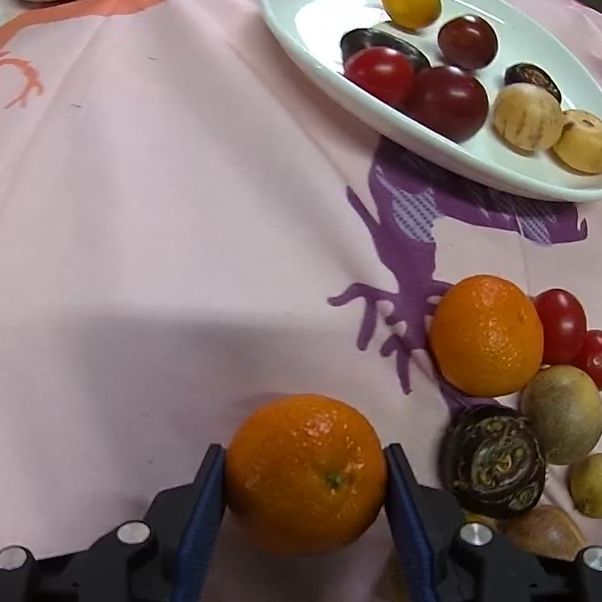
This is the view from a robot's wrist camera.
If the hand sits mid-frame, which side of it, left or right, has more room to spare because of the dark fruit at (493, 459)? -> Left
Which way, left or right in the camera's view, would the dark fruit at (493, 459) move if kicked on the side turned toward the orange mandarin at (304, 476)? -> Right
